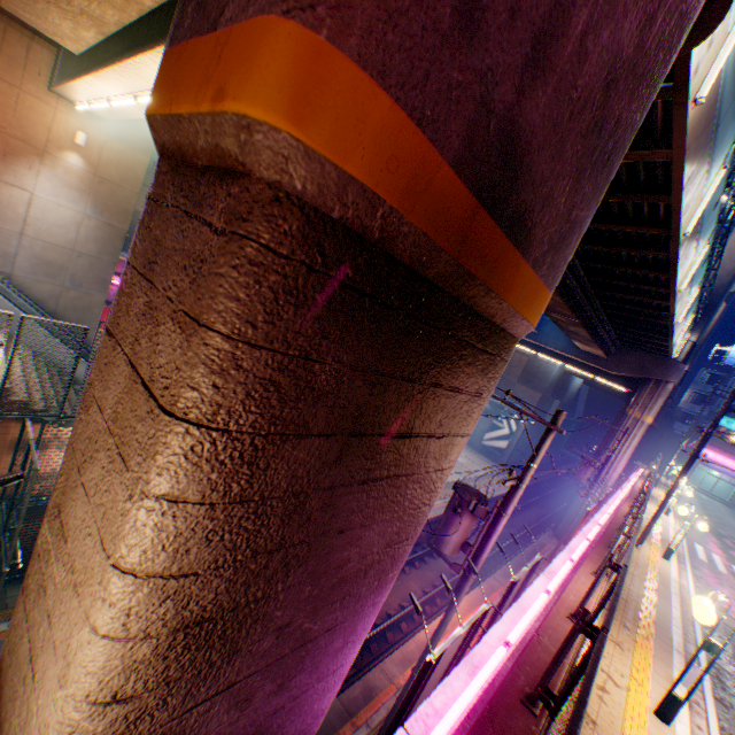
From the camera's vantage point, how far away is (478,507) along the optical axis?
8742 millimetres

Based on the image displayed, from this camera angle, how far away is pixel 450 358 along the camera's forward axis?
106 inches

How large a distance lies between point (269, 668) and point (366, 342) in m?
2.65

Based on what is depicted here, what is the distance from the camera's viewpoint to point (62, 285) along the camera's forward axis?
1462 centimetres

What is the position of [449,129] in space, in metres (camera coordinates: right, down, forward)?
(0.37, -1.08, 1.66)

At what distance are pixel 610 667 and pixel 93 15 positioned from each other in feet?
50.3

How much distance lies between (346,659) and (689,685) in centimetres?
636

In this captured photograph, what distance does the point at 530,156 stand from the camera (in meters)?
2.18

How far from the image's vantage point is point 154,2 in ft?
17.4

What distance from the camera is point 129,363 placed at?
191 centimetres

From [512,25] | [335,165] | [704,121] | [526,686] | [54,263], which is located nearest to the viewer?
[335,165]

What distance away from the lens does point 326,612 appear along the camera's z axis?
3.06 m

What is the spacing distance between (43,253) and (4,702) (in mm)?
16394

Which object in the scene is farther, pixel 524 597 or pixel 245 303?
pixel 524 597

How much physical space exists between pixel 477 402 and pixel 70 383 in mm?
9570

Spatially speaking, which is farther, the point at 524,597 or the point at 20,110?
the point at 20,110

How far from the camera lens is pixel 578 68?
7.02 feet

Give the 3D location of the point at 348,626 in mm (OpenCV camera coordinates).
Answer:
(-182, 2482, 3521)

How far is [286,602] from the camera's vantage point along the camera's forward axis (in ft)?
8.35

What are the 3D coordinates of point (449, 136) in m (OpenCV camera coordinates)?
(0.37, -1.06, 1.68)

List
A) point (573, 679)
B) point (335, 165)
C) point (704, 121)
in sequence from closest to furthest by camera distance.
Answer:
point (335, 165) → point (573, 679) → point (704, 121)

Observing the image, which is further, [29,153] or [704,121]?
[29,153]

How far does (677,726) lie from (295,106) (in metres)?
10.2
